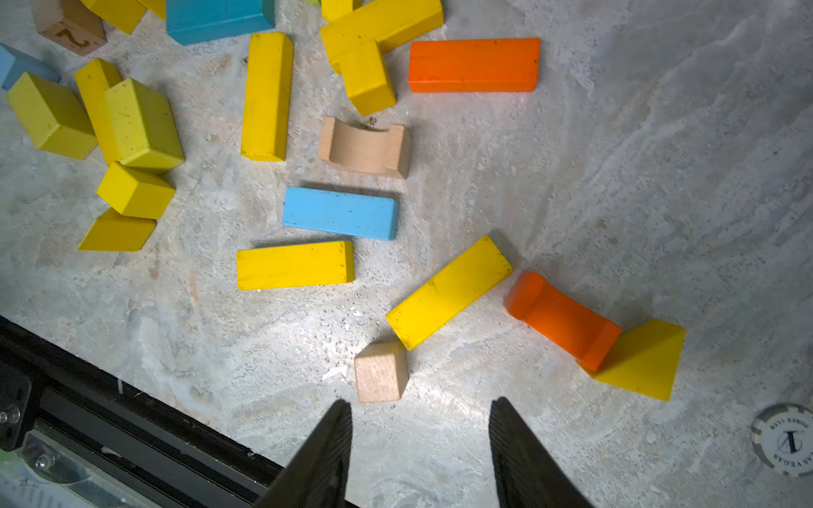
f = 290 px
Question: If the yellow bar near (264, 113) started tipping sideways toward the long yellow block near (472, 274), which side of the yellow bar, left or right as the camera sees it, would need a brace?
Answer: right

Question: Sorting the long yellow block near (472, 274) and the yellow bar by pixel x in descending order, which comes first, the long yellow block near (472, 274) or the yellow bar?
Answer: the long yellow block

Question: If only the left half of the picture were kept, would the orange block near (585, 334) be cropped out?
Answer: yes

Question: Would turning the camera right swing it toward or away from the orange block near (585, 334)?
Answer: toward

